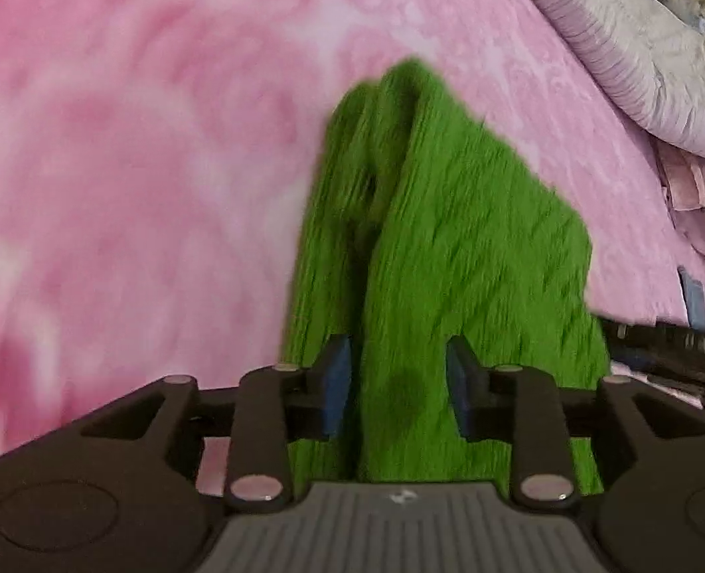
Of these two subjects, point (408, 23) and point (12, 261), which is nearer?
point (12, 261)

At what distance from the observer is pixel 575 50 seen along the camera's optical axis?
70.1 cm

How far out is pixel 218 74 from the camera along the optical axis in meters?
0.21

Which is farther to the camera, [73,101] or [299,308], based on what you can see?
[299,308]

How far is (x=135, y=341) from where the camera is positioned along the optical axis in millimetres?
151

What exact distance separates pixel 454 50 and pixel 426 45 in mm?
49

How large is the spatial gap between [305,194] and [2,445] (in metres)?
0.17

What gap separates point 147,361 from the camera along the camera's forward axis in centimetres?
15.2

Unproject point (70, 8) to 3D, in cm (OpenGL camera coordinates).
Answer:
(-12.1, 10.9, -15.8)

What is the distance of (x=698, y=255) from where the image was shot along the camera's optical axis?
1.00 metres

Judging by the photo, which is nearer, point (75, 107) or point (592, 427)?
point (592, 427)

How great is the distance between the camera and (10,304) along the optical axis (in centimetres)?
12.3

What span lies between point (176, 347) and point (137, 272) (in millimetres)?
28

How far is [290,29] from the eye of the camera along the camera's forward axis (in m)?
0.26

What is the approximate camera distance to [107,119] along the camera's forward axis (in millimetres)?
163

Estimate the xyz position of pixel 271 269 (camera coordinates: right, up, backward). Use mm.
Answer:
(-33, 7, -199)

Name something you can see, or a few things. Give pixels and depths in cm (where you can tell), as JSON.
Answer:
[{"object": "pink rose-print blanket", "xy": [145, 134], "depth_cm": 17.4}, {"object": "green knitted garment", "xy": [466, 234]}, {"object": "rumpled lilac quilt", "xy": [644, 34]}]

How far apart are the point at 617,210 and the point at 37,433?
0.69 meters
